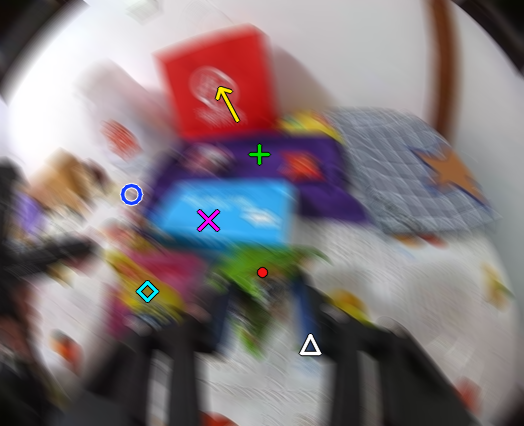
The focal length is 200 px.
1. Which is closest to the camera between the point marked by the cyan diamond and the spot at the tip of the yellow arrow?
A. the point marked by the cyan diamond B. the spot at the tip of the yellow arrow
A
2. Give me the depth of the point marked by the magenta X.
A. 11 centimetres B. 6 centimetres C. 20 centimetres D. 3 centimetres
C
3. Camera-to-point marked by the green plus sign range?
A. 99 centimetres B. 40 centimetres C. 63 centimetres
B
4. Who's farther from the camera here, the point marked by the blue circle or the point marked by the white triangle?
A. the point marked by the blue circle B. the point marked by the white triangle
A
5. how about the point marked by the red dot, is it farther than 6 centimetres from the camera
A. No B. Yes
B
